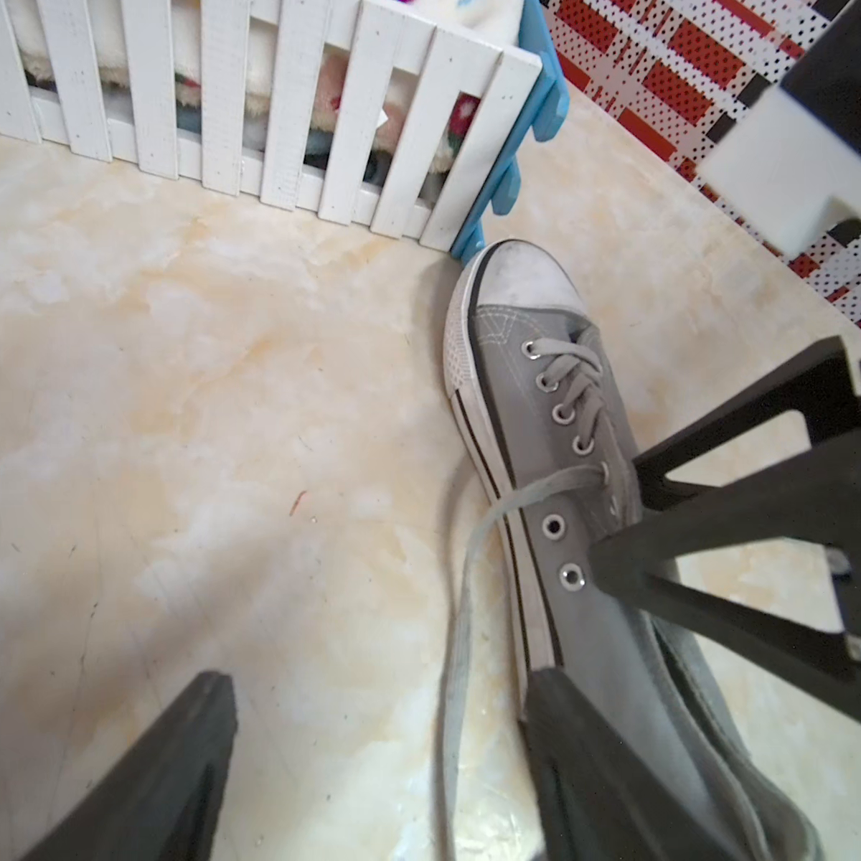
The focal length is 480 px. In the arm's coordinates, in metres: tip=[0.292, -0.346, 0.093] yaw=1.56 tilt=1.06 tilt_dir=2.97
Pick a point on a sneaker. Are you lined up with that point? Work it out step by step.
Sneaker: at (533, 392)
Going straight down, the gripper lands at: (307, 722)
Error right in the picture ≈ 0.087 m
Error up in the picture ≈ 0.120 m
Picture right, in the arm's axes = (cos(yaw), sin(yaw)) = (cos(1.56), sin(1.56)) = (0.011, 1.000)
Picture up, in the arm's axes = (-sin(yaw), cos(yaw)) = (-1.000, 0.011)
Move = error right × picture right + error up × picture up = 0.087 × (0.011, 1.000) + 0.120 × (-1.000, 0.011) = (-0.119, 0.088) m
Target = tip + move = (0.292, -0.346) + (-0.119, 0.088) = (0.173, -0.258) m
Distance to move = √((-0.119)² + 0.088²) = 0.148 m
Lined up (within 0.02 m)? 0.148 ≥ 0.02, so no
